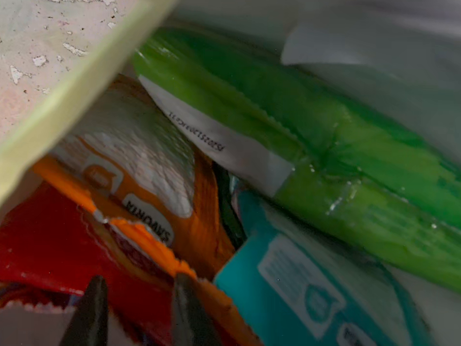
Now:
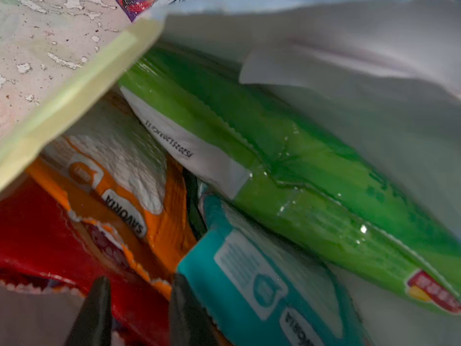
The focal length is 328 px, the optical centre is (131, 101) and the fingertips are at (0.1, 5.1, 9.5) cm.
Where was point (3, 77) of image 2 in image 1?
[19, 71]
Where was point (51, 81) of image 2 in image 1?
[68, 72]
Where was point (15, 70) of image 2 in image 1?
[31, 64]
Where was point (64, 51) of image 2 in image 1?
[80, 40]
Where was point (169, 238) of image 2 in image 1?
[201, 244]
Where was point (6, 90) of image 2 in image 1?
[23, 84]
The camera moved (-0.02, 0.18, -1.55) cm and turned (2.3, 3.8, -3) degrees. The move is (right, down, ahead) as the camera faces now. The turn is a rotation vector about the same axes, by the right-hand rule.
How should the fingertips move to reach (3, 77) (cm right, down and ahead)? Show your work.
In image 1: (19, 71)
Lens distortion: small
With the camera's turn undone = (19, 71) rotated by (-2.3, -3.8, 3) degrees = (-4, 77)
Shift in x = -4 − 3 = -7 px, too small to triangulate
Depth by eye ≈ 31.2 cm
Right of the camera = (x − centre x) × depth / focal length = (3 − 131) × 31.2 / 328 = -12.2 cm
Down from the camera = (y − centre y) × depth / focal length = (77 − 101) × 31.2 / 328 = -2.3 cm
Offset = (right, down, depth) − fingertips = (-12.2, -2.3, 31.2) − (0.1, 5.1, 9.5) = (-12.3, -7.4, 21.7) cm
Is that point where the fingertips would close? no
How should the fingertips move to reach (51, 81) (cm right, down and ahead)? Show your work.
In image 1: (68, 72)
Lens distortion: small
With the camera's turn undone = (68, 72) rotated by (-2.3, -3.8, 3) degrees = (47, 81)
Shift in x = 47 − 51 = -4 px, too small to triangulate
Depth by eye ≈ 32.5 cm
Right of the camera = (x − centre x) × depth / focal length = (51 − 131) × 32.5 / 328 = -7.9 cm
Down from the camera = (y − centre y) × depth / focal length = (81 − 101) × 32.5 / 328 = -2.0 cm
Offset = (right, down, depth) − fingertips = (-7.9, -2.0, 32.5) − (0.1, 5.1, 9.5) = (-8.0, -7.1, 23.0) cm
Is that point where the fingertips would close? no
